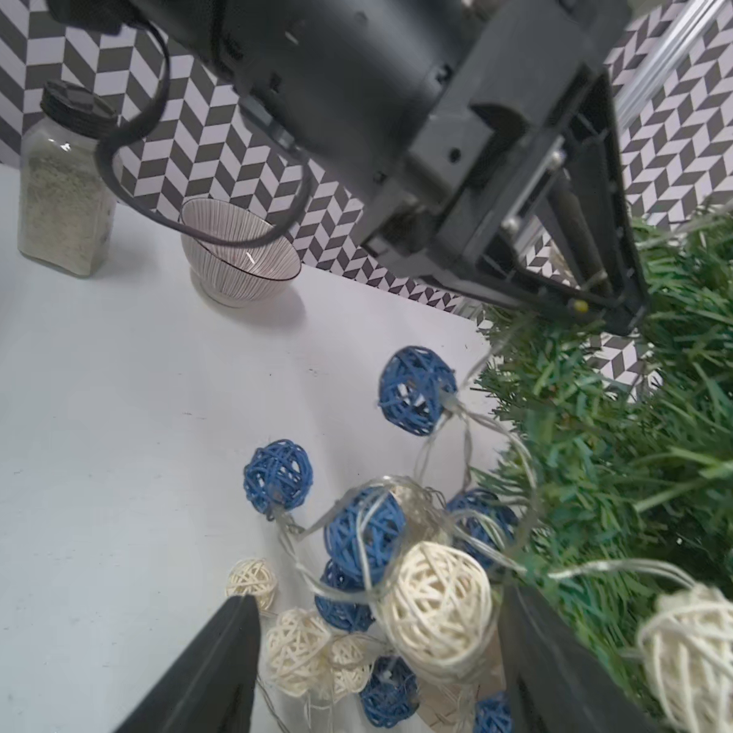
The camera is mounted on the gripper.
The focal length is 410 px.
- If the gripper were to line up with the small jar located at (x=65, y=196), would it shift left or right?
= left
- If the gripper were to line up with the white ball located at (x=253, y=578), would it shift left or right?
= left
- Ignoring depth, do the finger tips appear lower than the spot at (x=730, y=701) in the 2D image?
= no
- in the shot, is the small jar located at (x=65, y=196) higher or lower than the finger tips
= higher
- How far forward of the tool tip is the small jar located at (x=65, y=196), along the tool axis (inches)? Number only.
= 10.4
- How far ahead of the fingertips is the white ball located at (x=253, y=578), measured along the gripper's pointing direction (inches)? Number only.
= 4.5
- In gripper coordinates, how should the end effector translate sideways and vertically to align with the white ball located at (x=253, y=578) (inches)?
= 2.3 left, 5.3 down
